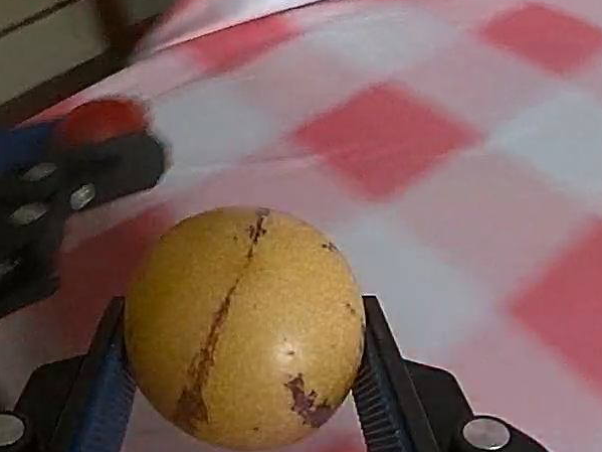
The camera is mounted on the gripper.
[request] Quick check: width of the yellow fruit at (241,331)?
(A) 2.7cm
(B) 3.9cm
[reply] (B) 3.9cm
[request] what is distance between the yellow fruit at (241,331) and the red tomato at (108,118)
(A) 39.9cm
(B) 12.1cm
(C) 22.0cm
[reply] (B) 12.1cm
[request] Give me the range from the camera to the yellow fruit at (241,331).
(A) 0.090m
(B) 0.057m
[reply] (A) 0.090m
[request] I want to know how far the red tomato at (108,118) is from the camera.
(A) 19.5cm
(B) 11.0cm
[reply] (A) 19.5cm
